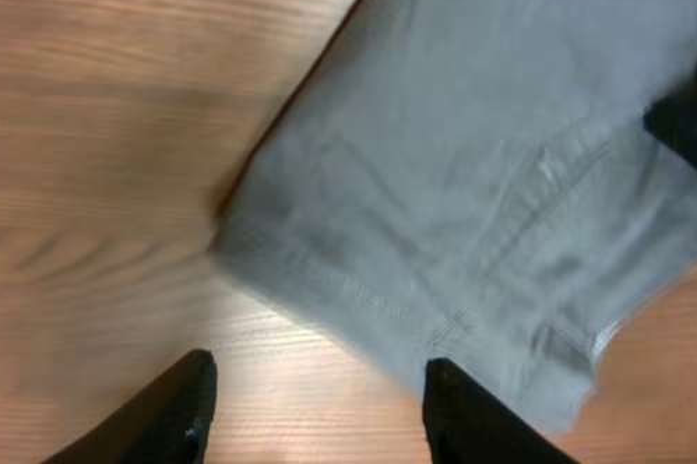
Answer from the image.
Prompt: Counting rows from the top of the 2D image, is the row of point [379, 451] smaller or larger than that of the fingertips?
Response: The row number is larger for point [379, 451].

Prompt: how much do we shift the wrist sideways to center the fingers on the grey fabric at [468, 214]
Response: About 3.6 inches to the right.

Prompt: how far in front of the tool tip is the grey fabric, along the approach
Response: Approximately 7.2 inches.

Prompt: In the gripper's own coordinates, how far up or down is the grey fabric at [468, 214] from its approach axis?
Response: Shift 2.1 inches down.

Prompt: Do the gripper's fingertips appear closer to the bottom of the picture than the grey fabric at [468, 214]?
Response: Yes.

